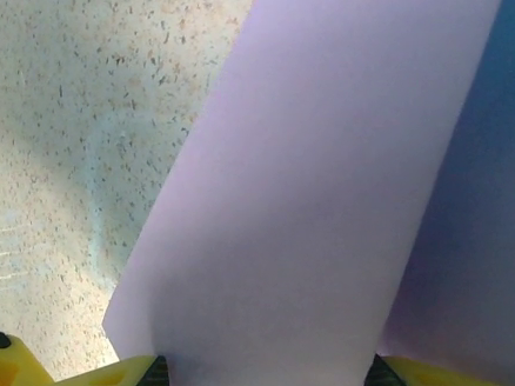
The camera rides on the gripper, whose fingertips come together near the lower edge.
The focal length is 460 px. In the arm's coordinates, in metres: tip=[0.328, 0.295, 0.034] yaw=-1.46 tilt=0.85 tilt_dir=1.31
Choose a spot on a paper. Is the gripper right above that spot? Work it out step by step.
Paper: at (262, 273)
Going straight down, the gripper lands at: (267, 378)
Error right in the picture ≈ 0.004 m
Error up in the picture ≈ 0.024 m
Picture right, in the arm's axes = (cos(yaw), sin(yaw)) = (cos(-1.46), sin(-1.46)) = (0.111, -0.994)
Picture up, in the arm's axes = (-sin(yaw), cos(yaw)) = (0.994, 0.111)
Move = error right × picture right + error up × picture up = 0.004 × (0.111, -0.994) + 0.024 × (0.994, 0.111) = (0.024, -0.001) m
New position = tip + move = (0.328, 0.295) + (0.024, -0.001) = (0.352, 0.294) m
Distance to move = √(0.024² + (-0.001)²) = 0.024 m
Lined up (within 0.02 m)? 0.024 ≥ 0.02, so no
